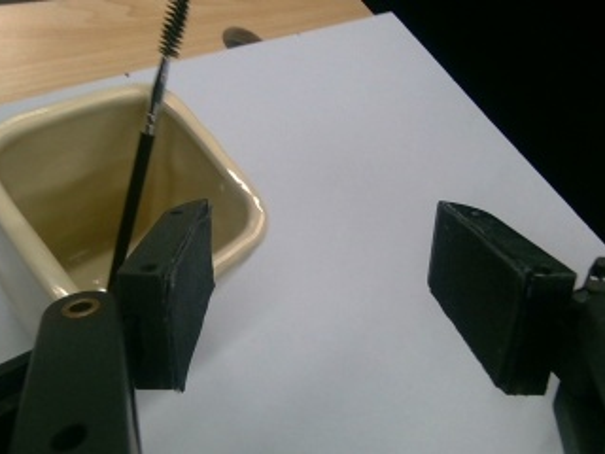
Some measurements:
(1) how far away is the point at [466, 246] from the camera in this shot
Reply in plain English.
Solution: In camera coordinates, the point at [466, 246] has a depth of 4 inches.
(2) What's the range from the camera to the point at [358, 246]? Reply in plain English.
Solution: The range from the camera to the point at [358, 246] is 13 inches.
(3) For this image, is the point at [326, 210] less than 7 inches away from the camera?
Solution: No.
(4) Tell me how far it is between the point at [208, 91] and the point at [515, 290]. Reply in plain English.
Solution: The Euclidean distance from the point at [208, 91] to the point at [515, 290] measures 12 inches.
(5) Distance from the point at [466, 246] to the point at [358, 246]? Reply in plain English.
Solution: The straight-line distance between the point at [358, 246] and the point at [466, 246] is 9 inches.
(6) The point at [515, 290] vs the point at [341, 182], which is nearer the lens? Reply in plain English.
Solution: Of the point at [515, 290] and the point at [341, 182], the shallower in depth is the point at [515, 290].
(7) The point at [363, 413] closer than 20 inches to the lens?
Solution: Yes.
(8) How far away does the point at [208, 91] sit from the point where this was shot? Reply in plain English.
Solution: The point at [208, 91] is at a depth of 13 inches.
